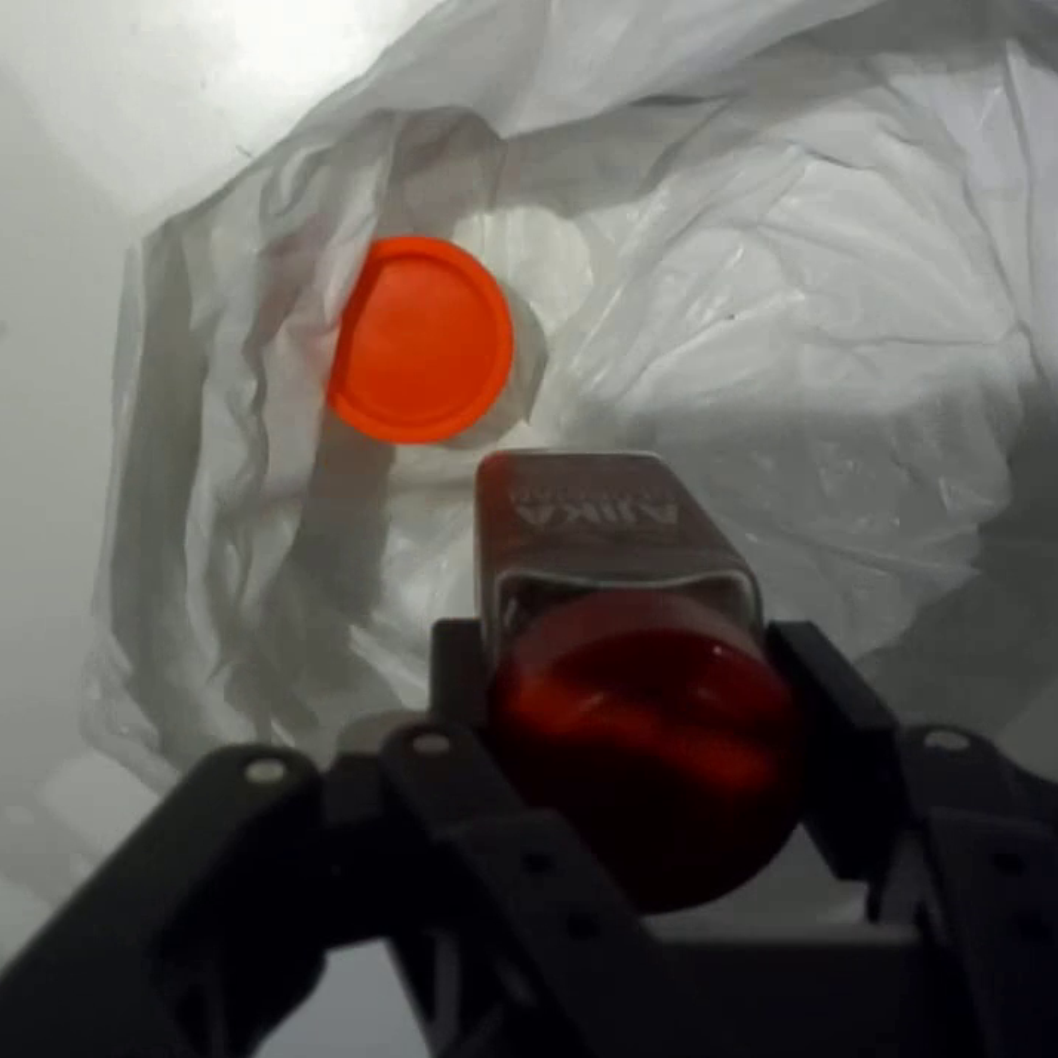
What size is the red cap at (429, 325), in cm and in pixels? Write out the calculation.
Actual size ≈ 4.9 cm
Edges: (403, 441), (449, 244)
Size in pixels = √((449 − 403)² + (441 − 244)²) = 202 px
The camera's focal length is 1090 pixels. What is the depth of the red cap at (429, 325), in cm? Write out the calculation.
Distance = focal length × actual size / size in pixels = 1090 × 4.9 / 202 = 26.4 cm
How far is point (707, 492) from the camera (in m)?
0.322
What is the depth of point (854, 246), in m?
0.300
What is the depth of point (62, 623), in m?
0.354
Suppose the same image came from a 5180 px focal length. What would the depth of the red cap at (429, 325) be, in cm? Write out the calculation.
Distance = focal length × actual size / size in pixels = 5180 × 4.9 / 202 = 125.7 cm
